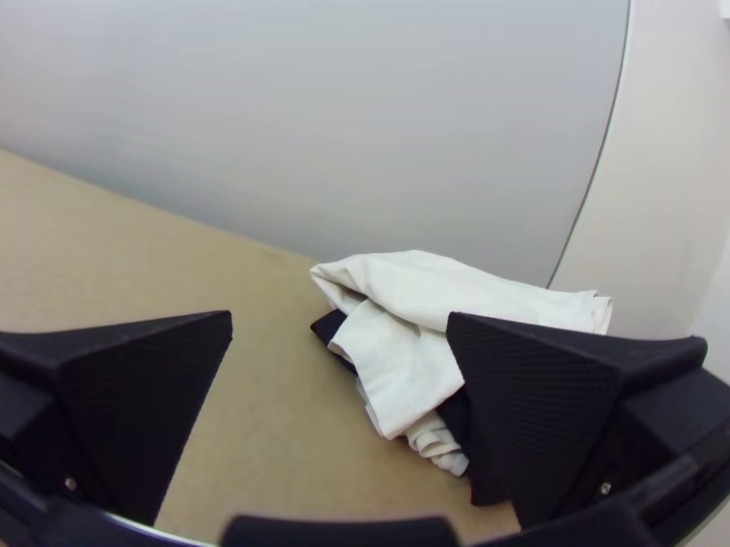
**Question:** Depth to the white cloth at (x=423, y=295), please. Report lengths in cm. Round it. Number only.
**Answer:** 31

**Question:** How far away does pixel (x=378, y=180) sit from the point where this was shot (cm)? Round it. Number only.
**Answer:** 60

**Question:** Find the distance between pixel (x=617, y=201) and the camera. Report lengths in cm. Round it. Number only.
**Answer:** 67

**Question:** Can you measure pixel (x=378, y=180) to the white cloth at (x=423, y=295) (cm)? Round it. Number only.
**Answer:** 34

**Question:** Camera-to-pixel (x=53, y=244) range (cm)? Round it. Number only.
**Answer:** 29

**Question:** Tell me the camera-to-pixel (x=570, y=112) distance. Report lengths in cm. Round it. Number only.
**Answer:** 58

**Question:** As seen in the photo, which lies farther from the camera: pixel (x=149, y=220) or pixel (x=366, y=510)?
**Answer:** pixel (x=149, y=220)

